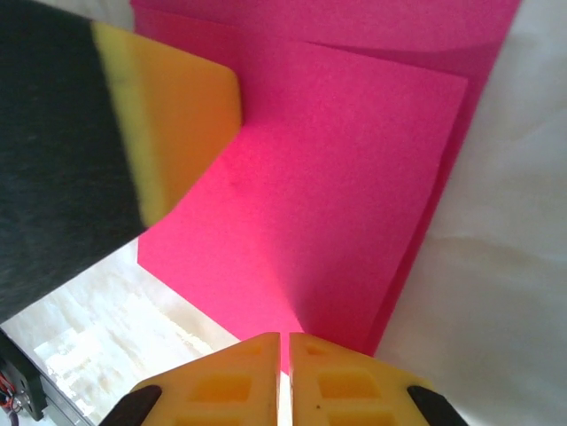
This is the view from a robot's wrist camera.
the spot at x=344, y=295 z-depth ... 9 centimetres
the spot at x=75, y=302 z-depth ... 20 centimetres
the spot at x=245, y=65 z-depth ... 9 centimetres
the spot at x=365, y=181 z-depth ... 8 centimetres
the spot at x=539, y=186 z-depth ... 6 centimetres
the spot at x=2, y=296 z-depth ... 5 centimetres
